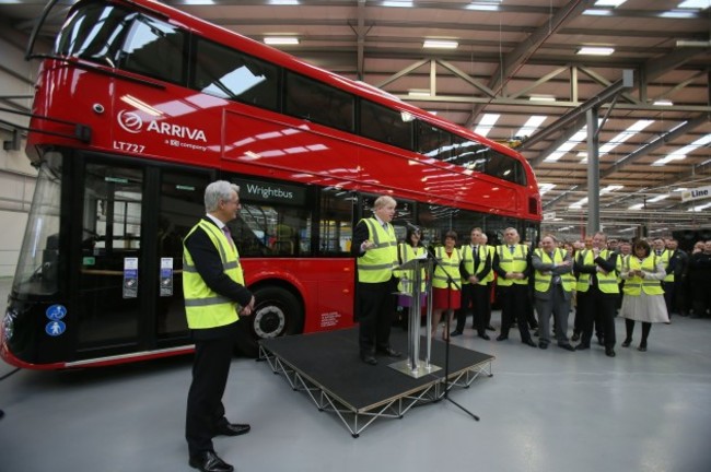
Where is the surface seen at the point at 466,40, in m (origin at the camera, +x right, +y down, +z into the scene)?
(2.66, -4.68, 7.66)

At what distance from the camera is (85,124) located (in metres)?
2.72

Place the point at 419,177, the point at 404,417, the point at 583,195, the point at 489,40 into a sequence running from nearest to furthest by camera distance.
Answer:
the point at 404,417, the point at 419,177, the point at 489,40, the point at 583,195

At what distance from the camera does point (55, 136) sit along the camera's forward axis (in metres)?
2.64

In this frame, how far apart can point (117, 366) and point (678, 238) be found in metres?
15.1

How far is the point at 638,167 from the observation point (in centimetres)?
1655

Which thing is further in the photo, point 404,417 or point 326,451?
point 404,417

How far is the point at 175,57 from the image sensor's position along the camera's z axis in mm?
3146

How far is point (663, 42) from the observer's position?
762 cm

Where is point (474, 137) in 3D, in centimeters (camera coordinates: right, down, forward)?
(223, -186, 601)

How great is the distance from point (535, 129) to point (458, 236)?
361 inches

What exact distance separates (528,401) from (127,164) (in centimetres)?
423

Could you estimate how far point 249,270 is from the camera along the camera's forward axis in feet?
11.4

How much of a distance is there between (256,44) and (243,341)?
11.1 feet

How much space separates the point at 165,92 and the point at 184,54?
18.9 inches

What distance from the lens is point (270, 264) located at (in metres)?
3.61

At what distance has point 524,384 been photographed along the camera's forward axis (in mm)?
3248

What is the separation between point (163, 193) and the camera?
10.1 feet

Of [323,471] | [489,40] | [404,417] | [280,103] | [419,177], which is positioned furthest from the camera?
[489,40]

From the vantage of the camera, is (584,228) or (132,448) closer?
(132,448)

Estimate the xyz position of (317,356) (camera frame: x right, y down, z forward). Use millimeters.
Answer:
(-371, 1188, 3141)

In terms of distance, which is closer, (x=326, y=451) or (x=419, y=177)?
(x=326, y=451)

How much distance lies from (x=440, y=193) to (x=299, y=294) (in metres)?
2.88
